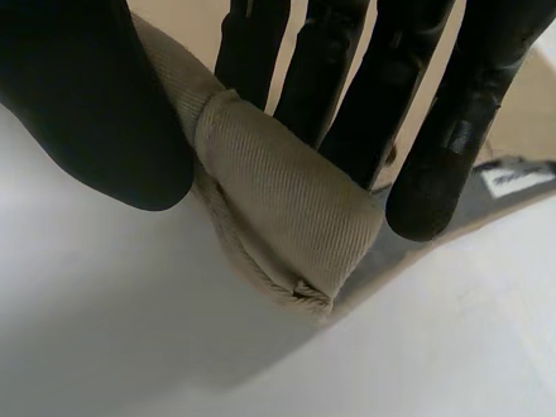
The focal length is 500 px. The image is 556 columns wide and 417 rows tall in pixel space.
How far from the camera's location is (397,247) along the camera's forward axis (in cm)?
23.1

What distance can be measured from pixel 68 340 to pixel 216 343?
49 mm

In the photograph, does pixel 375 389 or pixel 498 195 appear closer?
pixel 375 389

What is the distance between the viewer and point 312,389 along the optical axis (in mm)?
182

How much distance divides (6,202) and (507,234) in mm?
243

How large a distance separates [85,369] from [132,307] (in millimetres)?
25

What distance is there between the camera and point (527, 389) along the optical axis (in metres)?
0.227

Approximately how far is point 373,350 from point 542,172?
195 mm

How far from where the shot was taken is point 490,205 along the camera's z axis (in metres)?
0.281

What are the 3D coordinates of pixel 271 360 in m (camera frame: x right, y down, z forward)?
(-0.003, 0.056, 0.180)

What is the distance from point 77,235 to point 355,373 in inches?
4.56

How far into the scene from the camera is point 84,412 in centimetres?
14.8

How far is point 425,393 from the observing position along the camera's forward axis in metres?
0.201

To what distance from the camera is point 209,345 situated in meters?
0.174

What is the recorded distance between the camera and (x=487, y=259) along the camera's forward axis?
0.256 meters

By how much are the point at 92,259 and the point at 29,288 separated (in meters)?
0.022

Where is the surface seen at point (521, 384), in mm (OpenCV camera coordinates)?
(111, 81, 227)

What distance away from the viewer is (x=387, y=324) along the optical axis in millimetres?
210

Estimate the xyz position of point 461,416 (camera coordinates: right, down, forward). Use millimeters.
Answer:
(76, 86, 204)

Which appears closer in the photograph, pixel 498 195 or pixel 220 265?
pixel 220 265
